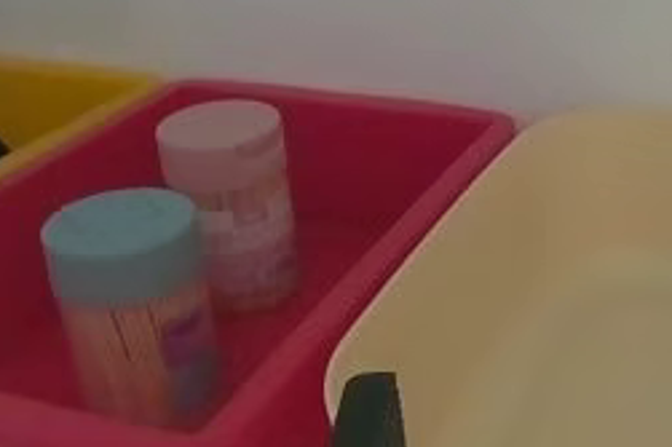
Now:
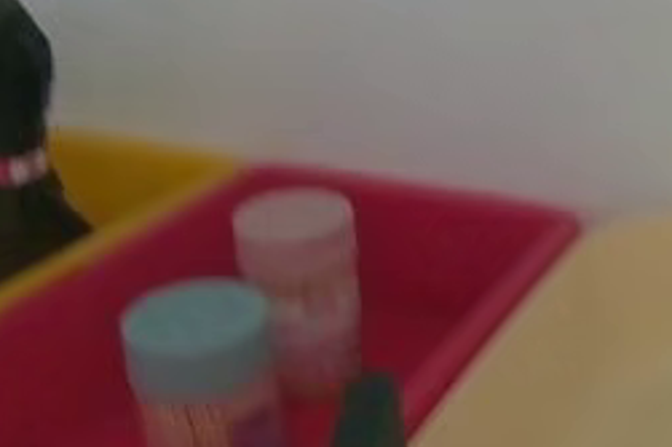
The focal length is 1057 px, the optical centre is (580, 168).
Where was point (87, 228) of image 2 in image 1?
[3, 149]
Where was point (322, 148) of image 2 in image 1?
[247, 60]
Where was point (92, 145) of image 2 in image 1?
[4, 68]
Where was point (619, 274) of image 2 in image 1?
[553, 174]
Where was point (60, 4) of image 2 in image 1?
out of view
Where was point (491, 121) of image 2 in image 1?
[419, 26]
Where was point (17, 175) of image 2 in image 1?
out of view
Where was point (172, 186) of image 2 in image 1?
[92, 103]
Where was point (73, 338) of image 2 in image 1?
out of view
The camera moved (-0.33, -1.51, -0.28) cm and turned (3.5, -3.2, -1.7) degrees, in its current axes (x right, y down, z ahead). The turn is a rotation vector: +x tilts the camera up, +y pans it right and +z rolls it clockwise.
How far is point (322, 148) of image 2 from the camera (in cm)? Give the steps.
Same point in image 1: (247, 60)
Lens distortion: small
Corrected for the turn = (247, 60) rotated by (-3.5, 3.2, 1.7) degrees = (315, 117)
Parallax in y = 117 - 148 = -31 px
Pixels from centre = 117 - 168 = -51 px
Depth = (focal length × move down - pixels from centre × move ahead) / parallax = (1057 × (-1.51) - (-51) × (-0.28)) / (-31) = (-1596.07 - 14.28) / (-31) = -1610.35 / (-31) = 51.9 cm
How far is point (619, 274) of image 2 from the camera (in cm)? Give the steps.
Same point in image 1: (553, 174)
Lens distortion: small
Corrected for the turn = (553, 174) rotated by (-3.5, 3.2, 1.7) degrees = (611, 239)
Parallax in y = 239 - 274 = -35 px
Pixels from centre = 239 - 168 = 71 px
Depth = (focal length × move down - pixels from centre × move ahead) / parallax = (1057 × (-1.51) - 71 × (-0.28)) / (-35) = (-1596.07 - (-19.88)) / (-35) = -1576.19 / (-35) = 45.0 cm
